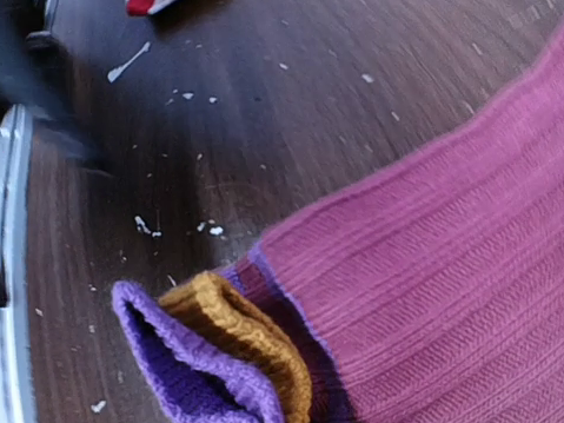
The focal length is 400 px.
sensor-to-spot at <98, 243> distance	15.8 centimetres
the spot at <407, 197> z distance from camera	10.6 centimetres
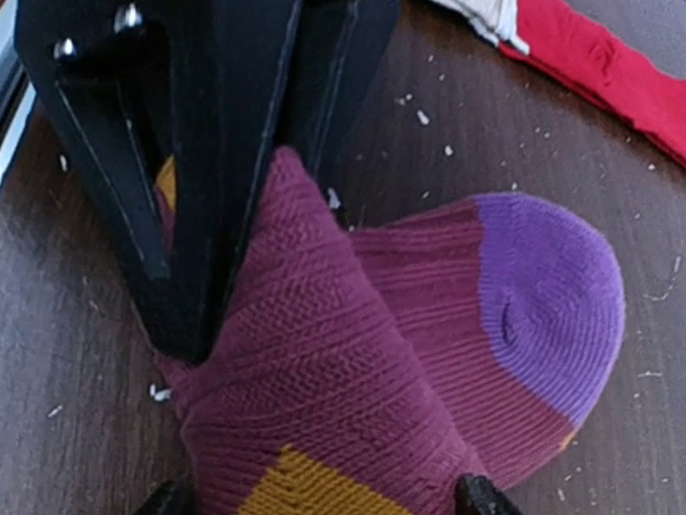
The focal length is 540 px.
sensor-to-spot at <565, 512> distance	15.5 centimetres
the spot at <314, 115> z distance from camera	9.8 centimetres
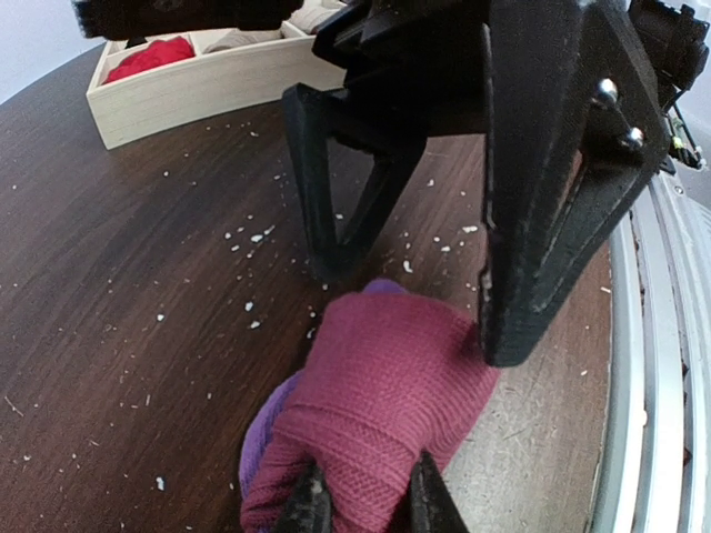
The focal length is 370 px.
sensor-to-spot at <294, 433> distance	8.5 centimetres
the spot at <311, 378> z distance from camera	9.7 centimetres
